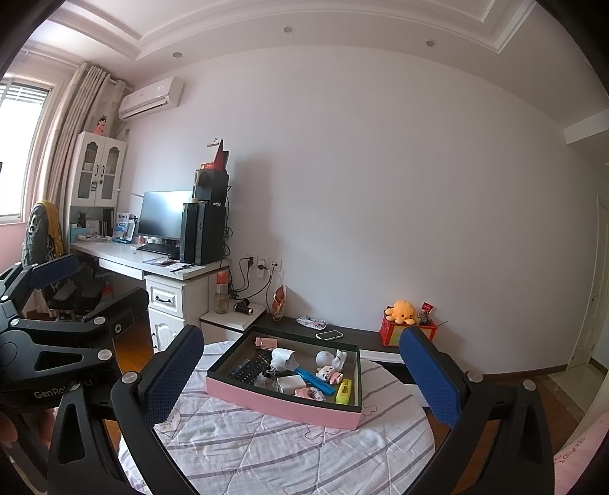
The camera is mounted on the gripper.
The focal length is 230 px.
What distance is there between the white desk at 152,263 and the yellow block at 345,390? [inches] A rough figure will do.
Roughly 50 in
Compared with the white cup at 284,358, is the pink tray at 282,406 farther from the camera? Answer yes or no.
No
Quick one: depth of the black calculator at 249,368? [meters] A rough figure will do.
Roughly 0.45 m
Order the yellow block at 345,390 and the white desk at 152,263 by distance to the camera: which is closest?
The yellow block
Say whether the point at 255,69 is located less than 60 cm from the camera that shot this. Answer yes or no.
No
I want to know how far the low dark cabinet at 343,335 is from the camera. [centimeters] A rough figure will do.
Roughly 138 cm
